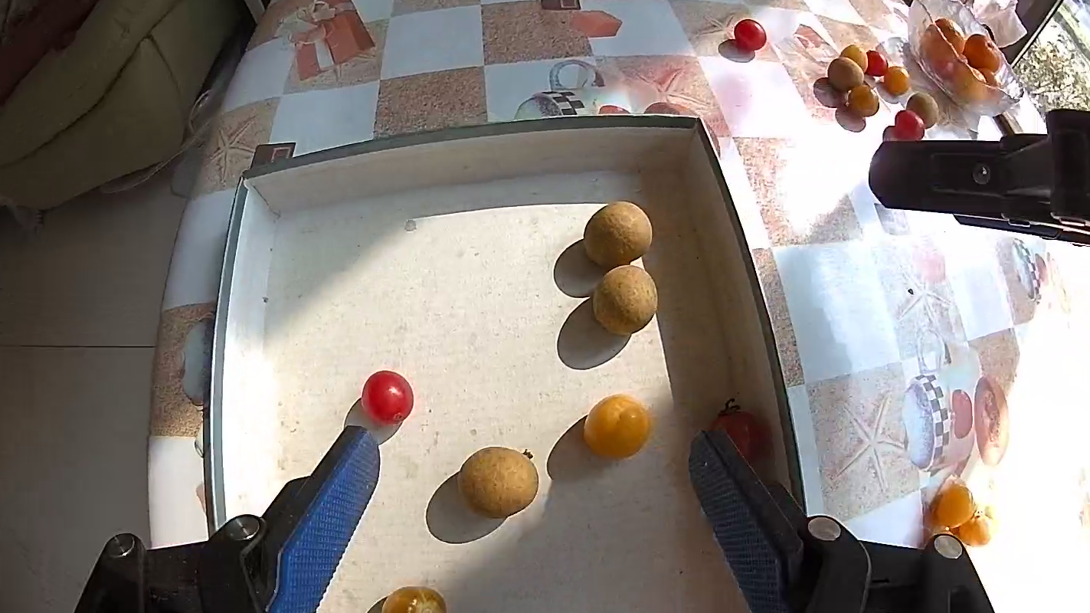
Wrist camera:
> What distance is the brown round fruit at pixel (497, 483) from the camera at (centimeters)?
~14.7 centimeters.
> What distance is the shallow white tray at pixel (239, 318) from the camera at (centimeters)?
~17.2 centimeters.
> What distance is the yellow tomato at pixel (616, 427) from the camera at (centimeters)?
~15.7 centimeters.
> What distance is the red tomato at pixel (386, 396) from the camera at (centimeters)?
~16.3 centimeters.
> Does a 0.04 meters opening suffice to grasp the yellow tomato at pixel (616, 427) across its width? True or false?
True.
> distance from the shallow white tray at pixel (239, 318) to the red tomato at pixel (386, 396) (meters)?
~0.076 meters.
